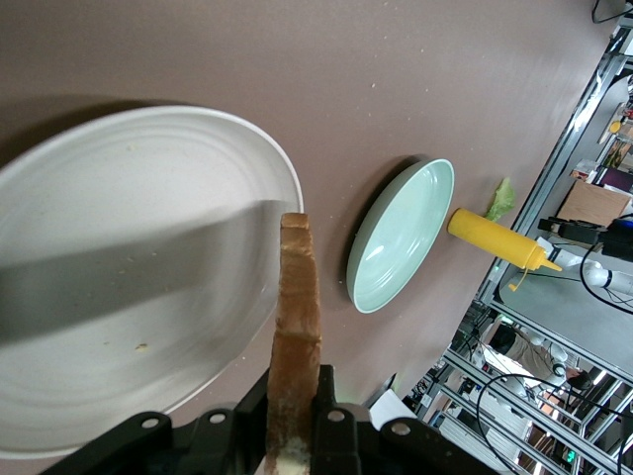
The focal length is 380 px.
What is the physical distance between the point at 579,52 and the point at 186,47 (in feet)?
3.215

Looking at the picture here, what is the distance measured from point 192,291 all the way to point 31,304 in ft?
0.301

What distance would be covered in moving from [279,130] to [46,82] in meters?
0.131

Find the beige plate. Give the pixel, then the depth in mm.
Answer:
(120, 257), 198 mm

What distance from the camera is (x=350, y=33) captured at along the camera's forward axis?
0.844 feet

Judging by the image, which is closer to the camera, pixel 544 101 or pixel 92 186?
pixel 92 186

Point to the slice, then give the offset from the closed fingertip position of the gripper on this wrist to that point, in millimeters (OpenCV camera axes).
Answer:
(294, 318), offset (1, -36, -30)

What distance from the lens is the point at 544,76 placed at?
27.78 inches

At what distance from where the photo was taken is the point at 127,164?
0.176 metres

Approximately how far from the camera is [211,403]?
344 millimetres

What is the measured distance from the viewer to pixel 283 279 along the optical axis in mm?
153

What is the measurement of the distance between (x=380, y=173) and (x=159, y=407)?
0.278 metres

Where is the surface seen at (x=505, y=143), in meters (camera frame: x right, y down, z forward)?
(0.350, -0.184, 0.716)

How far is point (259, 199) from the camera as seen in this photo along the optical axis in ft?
0.836

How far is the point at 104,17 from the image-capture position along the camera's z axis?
5.81 inches

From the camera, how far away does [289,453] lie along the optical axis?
120 mm

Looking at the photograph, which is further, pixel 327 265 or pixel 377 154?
pixel 327 265

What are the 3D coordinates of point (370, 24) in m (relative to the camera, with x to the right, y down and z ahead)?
(0.036, -0.153, 0.268)

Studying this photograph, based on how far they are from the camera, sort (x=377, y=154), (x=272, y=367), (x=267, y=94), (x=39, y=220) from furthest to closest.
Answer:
(x=377, y=154) → (x=267, y=94) → (x=39, y=220) → (x=272, y=367)
